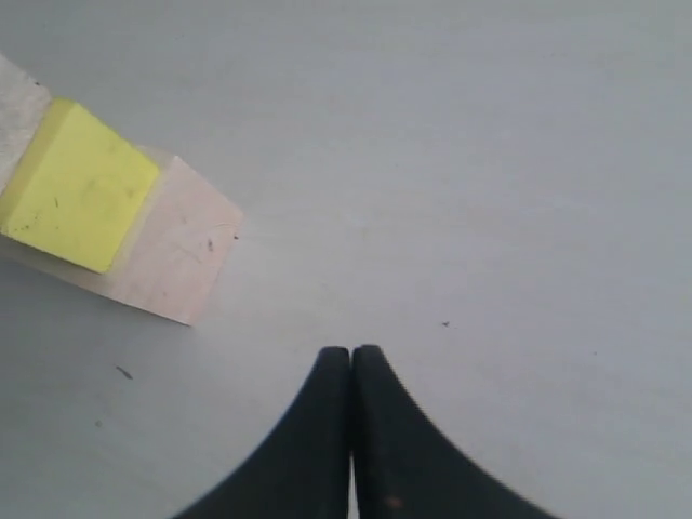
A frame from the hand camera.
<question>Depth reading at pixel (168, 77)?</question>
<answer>0.403 m</answer>
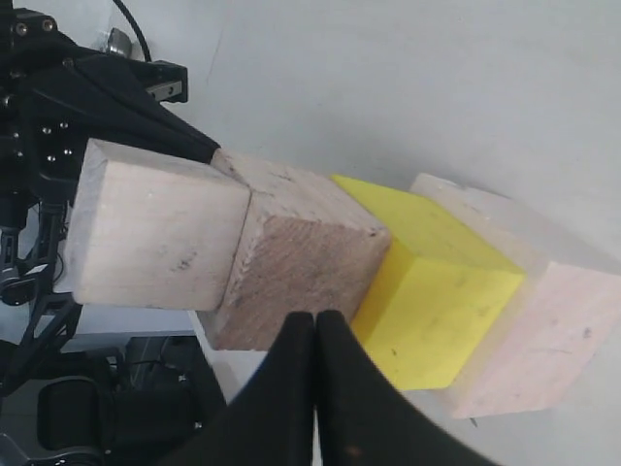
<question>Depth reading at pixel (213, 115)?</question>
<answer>0.721 m</answer>
